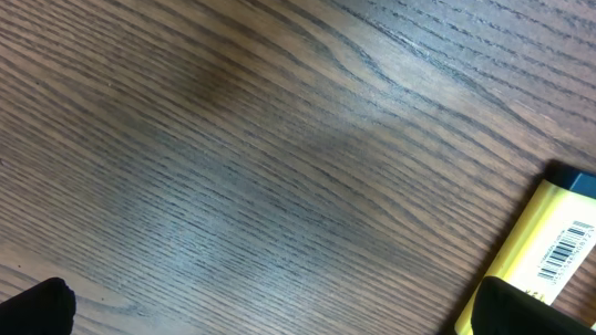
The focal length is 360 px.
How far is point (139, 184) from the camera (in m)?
0.158
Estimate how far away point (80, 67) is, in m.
0.142
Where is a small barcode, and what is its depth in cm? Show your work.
Position in the image: (567, 244)
Edges: (544, 278), (583, 223)
Size in pixels = sqrt((583 - 544)^2 + (278 - 223)^2) = 67 px
Physical size ≈ 2.5 cm
Distance = focal length * physical size / size in pixels = 360 * 2.5 / 67 = 13.4 cm
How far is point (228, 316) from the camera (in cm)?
17.9
